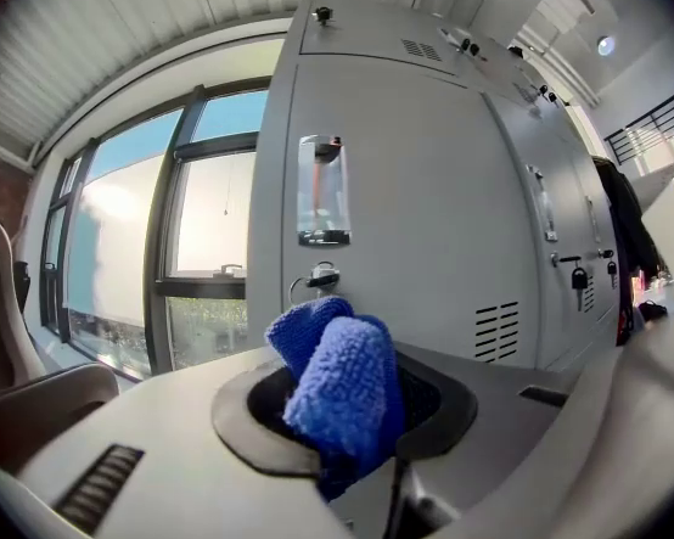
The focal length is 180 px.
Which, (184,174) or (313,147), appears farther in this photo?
(184,174)

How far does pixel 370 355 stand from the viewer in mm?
60

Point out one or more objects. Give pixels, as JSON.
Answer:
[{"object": "clear plastic label holder", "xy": [324, 191]}]

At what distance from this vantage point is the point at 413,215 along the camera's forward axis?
15.1 cm

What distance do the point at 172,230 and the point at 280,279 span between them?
1.18 metres

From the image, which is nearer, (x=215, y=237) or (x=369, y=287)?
(x=369, y=287)

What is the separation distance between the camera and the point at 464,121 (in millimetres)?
163

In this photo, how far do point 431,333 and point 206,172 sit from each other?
50.20 inches

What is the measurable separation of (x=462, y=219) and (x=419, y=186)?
55mm

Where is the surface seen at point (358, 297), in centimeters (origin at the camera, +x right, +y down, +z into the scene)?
(1.7, 2.2, 14.4)

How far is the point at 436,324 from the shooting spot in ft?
0.48

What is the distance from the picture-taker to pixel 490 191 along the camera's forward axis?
6.22 inches

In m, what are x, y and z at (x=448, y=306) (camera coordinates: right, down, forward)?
(0.098, 0.034, 0.148)

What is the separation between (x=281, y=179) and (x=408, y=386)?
0.17 meters

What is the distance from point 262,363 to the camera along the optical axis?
78mm

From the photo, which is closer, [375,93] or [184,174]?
[375,93]

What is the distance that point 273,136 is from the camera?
148 mm

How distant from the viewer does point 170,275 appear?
83.7cm
